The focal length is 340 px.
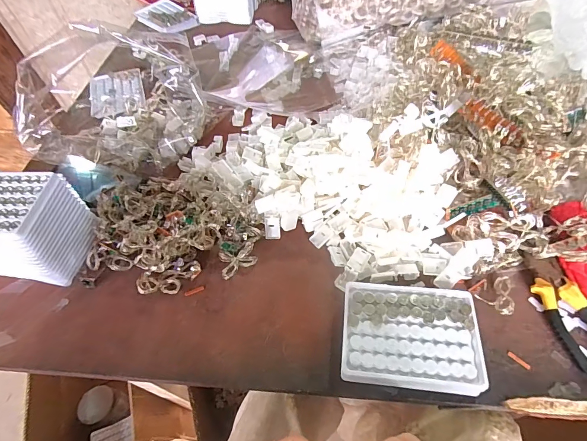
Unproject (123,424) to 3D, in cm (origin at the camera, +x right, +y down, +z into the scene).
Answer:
(-39.6, 47.6, 80.7)

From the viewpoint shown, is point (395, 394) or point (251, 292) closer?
point (395, 394)

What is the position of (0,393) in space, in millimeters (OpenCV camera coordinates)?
(-878, 519, 1045)

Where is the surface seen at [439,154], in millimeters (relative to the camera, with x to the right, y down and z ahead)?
(179, -81, 416)

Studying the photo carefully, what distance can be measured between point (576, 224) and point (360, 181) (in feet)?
0.82

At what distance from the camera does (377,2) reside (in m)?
0.56

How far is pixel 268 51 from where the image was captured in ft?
2.32

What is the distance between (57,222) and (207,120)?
0.893 feet

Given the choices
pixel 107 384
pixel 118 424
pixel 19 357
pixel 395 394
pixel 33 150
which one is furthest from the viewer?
pixel 107 384

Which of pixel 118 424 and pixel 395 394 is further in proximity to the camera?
pixel 118 424

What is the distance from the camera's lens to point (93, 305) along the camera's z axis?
40.4 cm

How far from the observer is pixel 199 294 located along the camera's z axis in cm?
40.3

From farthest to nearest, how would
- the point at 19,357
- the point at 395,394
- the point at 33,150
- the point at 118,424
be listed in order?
the point at 118,424 → the point at 33,150 → the point at 19,357 → the point at 395,394

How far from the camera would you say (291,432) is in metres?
0.43

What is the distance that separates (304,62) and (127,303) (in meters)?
0.52

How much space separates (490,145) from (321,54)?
39.4cm

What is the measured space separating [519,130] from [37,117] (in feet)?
1.97

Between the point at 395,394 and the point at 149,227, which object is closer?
the point at 395,394

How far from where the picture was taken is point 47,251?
15.32 inches

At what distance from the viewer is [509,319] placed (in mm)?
359

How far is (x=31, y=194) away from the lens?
0.38 metres

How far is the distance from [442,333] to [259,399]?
258mm

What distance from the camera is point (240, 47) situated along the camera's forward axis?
726mm
